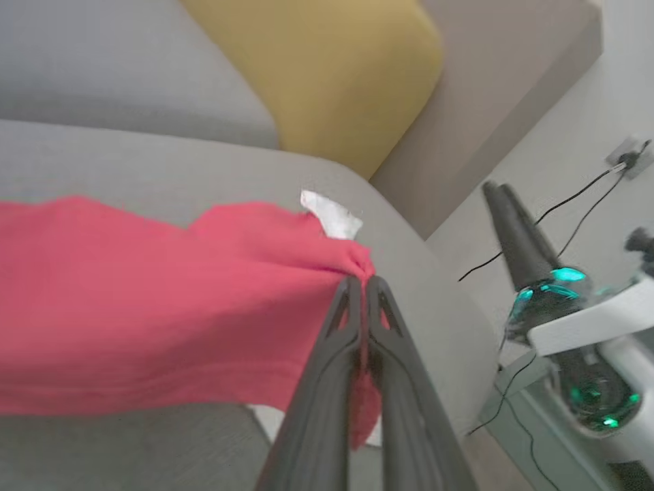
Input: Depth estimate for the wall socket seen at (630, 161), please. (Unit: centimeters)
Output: About 72.9 cm from the camera.
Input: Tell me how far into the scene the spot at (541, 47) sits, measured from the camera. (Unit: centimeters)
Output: 65.8 cm or so.
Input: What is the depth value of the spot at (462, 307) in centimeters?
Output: Approximately 50.2 cm.
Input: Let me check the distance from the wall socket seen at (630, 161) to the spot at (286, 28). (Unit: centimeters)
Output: Around 85.8 cm, point to point.
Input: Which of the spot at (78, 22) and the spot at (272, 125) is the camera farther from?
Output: The spot at (272, 125) sits farther back.
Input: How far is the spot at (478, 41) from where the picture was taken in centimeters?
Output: Estimated at 74.7 cm.
